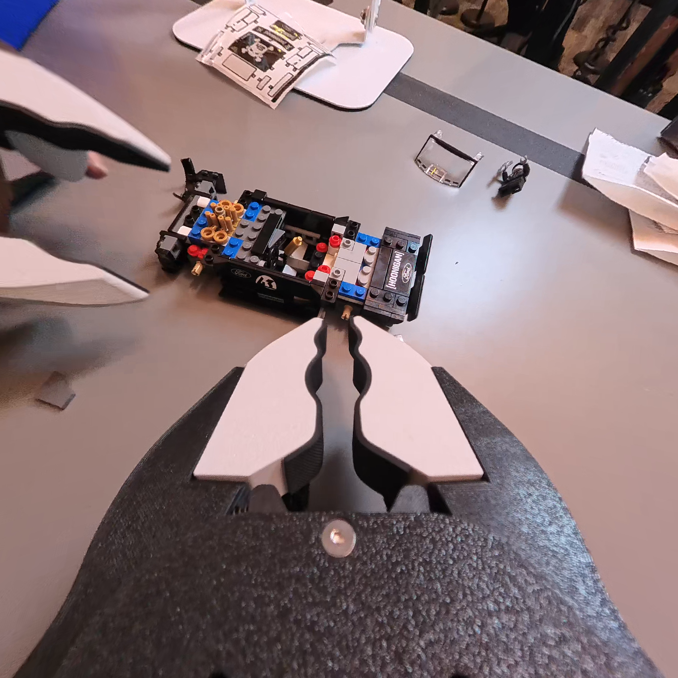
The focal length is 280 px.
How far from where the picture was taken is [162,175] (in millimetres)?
217

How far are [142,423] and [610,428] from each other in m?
0.27

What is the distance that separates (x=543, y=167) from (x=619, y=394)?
21.8 cm

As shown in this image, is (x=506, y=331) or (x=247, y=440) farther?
(x=506, y=331)

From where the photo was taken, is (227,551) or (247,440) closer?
(227,551)

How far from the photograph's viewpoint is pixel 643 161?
278 mm

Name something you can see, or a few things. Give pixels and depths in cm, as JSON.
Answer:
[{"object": "half-built black lego car", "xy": [293, 253], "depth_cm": 18.5}, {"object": "small dark minifigure", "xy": [513, 176], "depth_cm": 24.6}, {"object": "sticker sheet", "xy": [264, 55], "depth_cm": 27.1}, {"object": "grey table", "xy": [495, 367], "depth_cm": 18.3}, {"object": "darker grey strip", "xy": [488, 121], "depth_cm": 29.2}]

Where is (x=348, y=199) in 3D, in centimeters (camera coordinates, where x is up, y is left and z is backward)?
(11.2, -0.7, -22.9)

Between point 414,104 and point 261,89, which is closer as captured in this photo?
point 261,89

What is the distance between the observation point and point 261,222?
17.9cm

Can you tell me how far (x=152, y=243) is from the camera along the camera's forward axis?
0.19 metres

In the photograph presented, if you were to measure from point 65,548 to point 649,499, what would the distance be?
29.8cm

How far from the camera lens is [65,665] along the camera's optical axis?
0.123 feet

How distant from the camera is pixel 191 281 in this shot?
18.5 centimetres

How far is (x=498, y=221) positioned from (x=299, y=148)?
180mm

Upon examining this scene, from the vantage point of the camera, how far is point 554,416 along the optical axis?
0.17 m

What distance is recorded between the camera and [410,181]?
244 mm

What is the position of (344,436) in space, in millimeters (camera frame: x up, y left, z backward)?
(-54, -3, -157)
